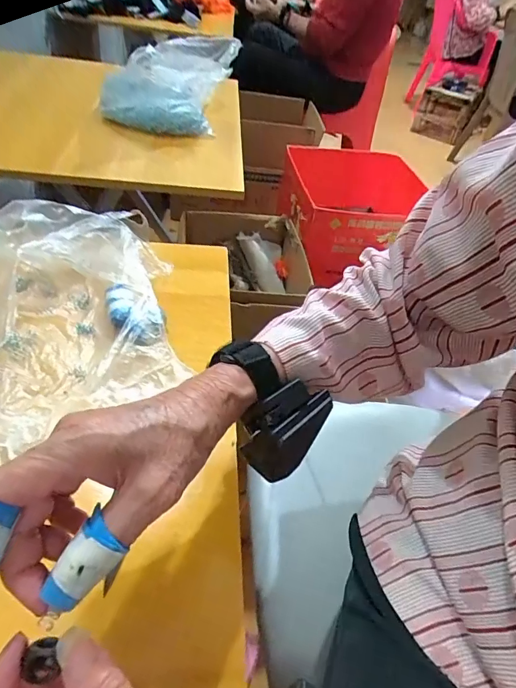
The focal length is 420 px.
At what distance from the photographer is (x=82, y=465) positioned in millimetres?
184

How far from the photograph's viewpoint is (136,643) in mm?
259

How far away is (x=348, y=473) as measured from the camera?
0.504 metres

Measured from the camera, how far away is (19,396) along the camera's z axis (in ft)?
1.198

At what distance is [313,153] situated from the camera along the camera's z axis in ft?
4.007

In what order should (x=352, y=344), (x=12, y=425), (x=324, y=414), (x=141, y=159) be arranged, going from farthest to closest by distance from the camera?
(x=141, y=159)
(x=12, y=425)
(x=352, y=344)
(x=324, y=414)

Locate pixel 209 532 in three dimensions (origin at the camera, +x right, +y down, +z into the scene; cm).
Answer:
(-3.7, 14.2, 31.2)

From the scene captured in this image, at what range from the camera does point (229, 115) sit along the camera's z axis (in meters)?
0.877

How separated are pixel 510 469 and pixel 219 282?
0.365m

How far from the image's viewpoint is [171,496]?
19.9cm

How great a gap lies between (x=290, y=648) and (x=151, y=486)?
0.286 meters

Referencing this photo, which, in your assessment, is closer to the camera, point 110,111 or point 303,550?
point 303,550

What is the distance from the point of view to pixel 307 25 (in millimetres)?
1311

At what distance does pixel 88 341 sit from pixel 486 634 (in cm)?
39.5

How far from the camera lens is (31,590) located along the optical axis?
18.3 centimetres

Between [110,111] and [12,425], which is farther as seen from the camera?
[110,111]

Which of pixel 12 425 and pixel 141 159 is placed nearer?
pixel 12 425

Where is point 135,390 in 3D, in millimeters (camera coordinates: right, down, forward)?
(-114, 44, 387)

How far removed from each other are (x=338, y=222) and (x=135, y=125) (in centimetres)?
49.4

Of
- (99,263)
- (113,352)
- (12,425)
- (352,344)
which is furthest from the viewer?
(99,263)

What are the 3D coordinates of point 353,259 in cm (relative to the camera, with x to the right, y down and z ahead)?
(24.6, -21.7, 107.0)

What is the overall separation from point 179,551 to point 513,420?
25.0cm

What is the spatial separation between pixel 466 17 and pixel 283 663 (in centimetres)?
281.3
